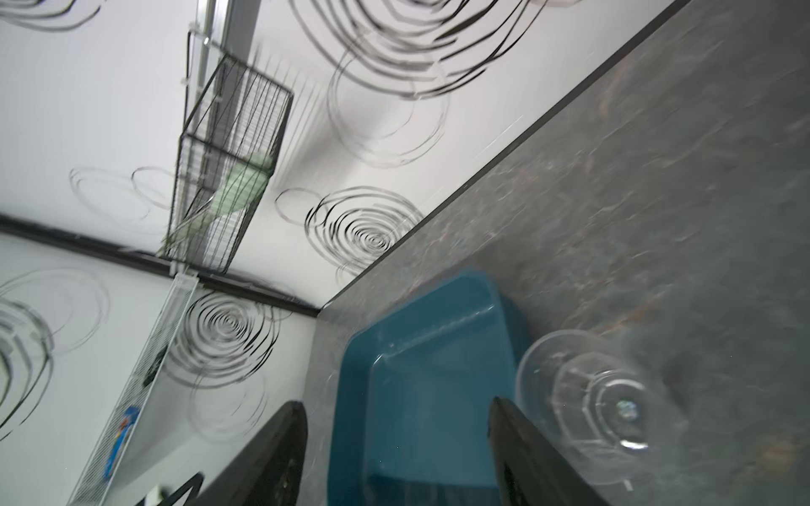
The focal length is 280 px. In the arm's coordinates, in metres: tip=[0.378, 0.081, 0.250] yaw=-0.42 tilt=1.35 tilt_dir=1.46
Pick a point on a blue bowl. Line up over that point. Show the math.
Blue bowl: pixel (428, 364)
Where the gripper would land: (663, 465)
Offset right in the image ~ -0.222 m
Offset up in the image ~ 0.135 m
Image right, in the arm's axes = (cos(yaw), sin(yaw)) = (cos(-0.42), sin(-0.42)) = (0.913, -0.408)
Image up, in the arm's axes = (-sin(yaw), cos(yaw)) = (0.408, 0.913)
Move = offset right * image right + offset up * image up = -0.222 * (0.913, -0.408) + 0.135 * (0.408, 0.913) = (-0.148, 0.214) m
New position = tip + move = (0.378, 0.081) + (-0.148, 0.214) = (0.230, 0.295) m
Length of the move = sqrt((-0.148)**2 + 0.214**2) = 0.260 m
Lined up before moving (within 0.02 m)? 0.260 >= 0.02, so no
